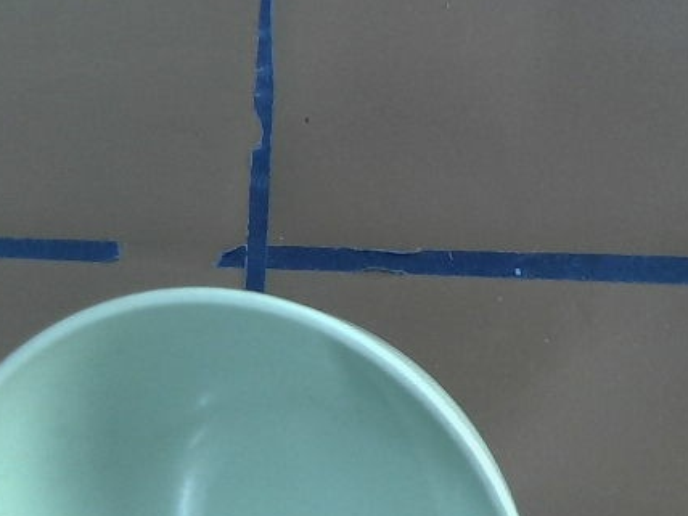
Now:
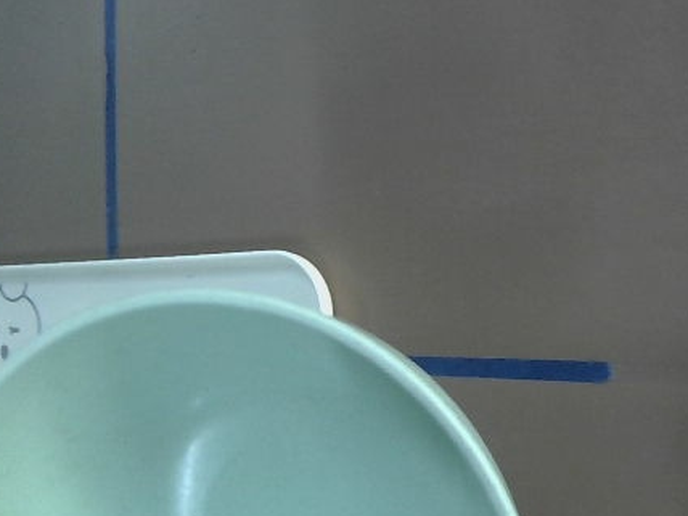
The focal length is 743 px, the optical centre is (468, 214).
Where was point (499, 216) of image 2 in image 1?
[41, 93]
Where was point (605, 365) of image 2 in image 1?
[114, 244]
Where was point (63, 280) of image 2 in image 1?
out of view
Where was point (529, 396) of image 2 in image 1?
[47, 274]
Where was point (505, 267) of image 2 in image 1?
[40, 145]
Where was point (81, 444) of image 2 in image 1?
out of view
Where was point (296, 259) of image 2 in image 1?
out of view
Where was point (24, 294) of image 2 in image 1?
out of view
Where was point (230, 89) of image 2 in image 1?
out of view
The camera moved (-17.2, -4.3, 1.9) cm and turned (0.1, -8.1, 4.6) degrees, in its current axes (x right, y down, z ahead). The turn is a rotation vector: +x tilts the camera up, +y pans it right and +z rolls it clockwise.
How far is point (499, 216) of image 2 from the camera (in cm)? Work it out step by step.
In image 1: (41, 93)
Lens distortion: small
With the camera's turn undone = (41, 93) rotated by (-0.1, 8.1, -4.6) degrees = (164, 131)
Disparity in x = 164 - 499 = -335 px
Pixels from centre = 164 - 468 = -304 px
Depth = (focal length · move right - pixels from centre · move ahead) / disparity = (743 · (-17.2) - (-304) · 1.9) / (-335) = (-12779.6 - (-577.6)) / (-335) = -12202 / (-335) = 36.4 cm
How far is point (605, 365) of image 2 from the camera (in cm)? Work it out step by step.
In image 1: (114, 244)
Lens distortion: small
With the camera's turn undone = (114, 244) rotated by (-0.1, 8.1, -4.6) degrees = (239, 266)
Disparity in x = 239 - 605 = -366 px
Pixels from centre = 239 - 468 = -229 px
Depth = (focal length · move right - pixels from centre · move ahead) / disparity = (743 · (-17.2) - (-229) · 1.9) / (-366) = (-12779.6 - (-435.1)) / (-366) = -12344.5 / (-366) = 33.7 cm
